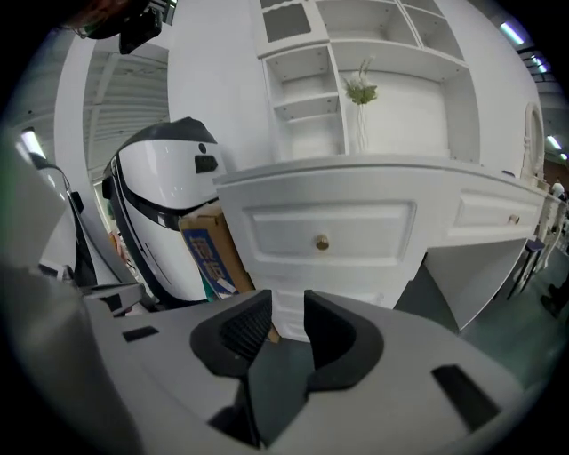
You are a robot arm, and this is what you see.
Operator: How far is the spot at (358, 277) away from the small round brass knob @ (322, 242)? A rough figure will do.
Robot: roughly 0.12 m
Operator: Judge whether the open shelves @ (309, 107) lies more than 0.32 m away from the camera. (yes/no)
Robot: Yes.
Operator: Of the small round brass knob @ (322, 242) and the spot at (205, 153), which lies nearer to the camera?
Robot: The nearer one is the small round brass knob @ (322, 242).
